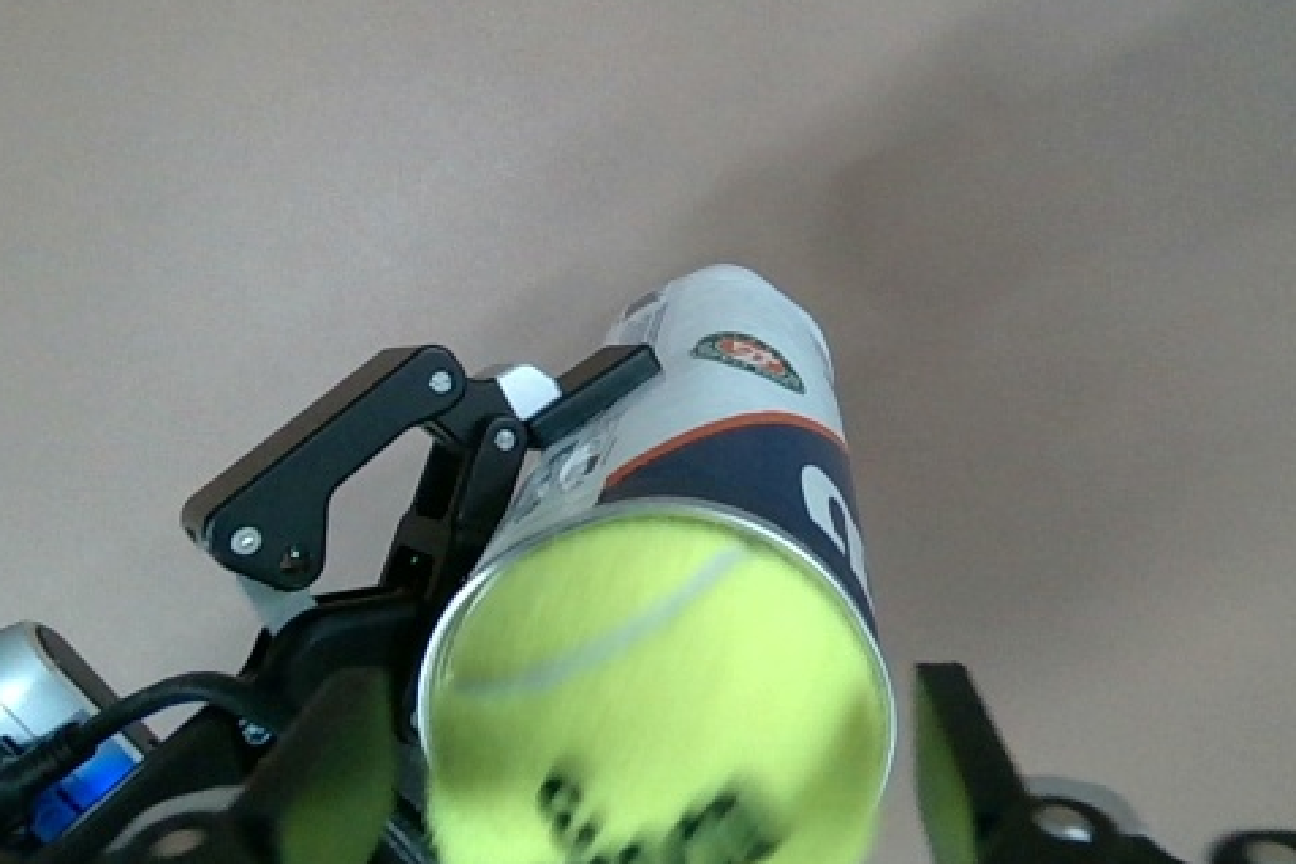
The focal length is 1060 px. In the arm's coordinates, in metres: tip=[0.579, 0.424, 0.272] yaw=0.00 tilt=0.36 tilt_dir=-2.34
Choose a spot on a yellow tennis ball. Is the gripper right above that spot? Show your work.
Yellow tennis ball: pixel (661, 751)
Where the gripper would land: (652, 699)
Offset right in the image ≈ 0.008 m
Offset up in the image ≈ 0.009 m (as if seen from straight overhead; perspective puts the point's pixel below the landing spot)
Image right, in the arm's axes = (cos(yaw), sin(yaw)) = (cos(0.00), sin(0.00)) = (1.000, 0.000)
Image up, in the arm's axes = (-sin(yaw), cos(yaw)) = (0.000, 1.000)
Move = offset right * image right + offset up * image up = 0.008 * (1.000, 0.000) + 0.009 * (0.000, 1.000) = (0.008, 0.009) m
New position = tip + move = (0.579, 0.424) + (0.008, 0.009) = (0.587, 0.433) m
Length of the move = sqrt(0.008^2 + 0.009^2) = 0.012 m
Lined up (within 0.02 m)? 0.012 < 0.02, so yes
